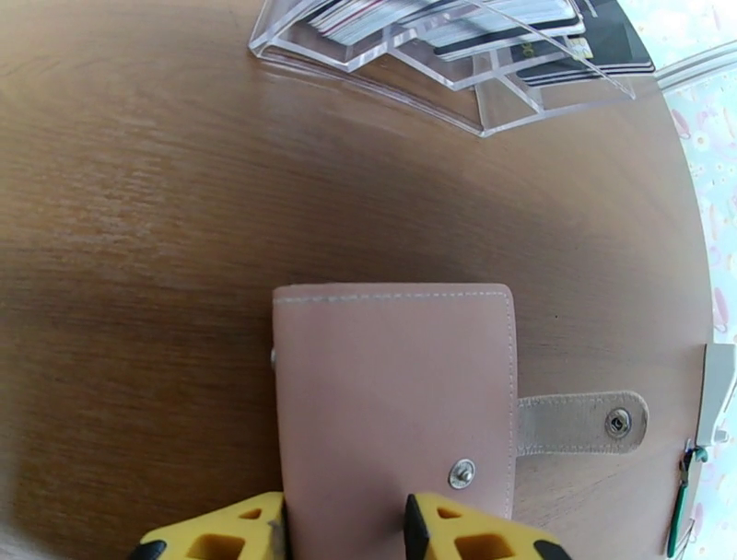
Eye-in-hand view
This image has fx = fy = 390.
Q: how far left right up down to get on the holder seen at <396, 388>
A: 0.006 meters right, 0.027 meters up
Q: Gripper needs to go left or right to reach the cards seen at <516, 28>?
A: right
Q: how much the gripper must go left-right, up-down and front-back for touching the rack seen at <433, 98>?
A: 0.025 meters right, 0.095 meters up, 0.096 meters forward
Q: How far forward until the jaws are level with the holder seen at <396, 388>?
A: 0.012 meters
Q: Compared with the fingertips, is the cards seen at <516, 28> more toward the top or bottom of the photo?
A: top
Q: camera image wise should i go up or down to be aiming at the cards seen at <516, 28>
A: up
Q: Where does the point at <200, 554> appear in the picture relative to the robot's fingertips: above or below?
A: below
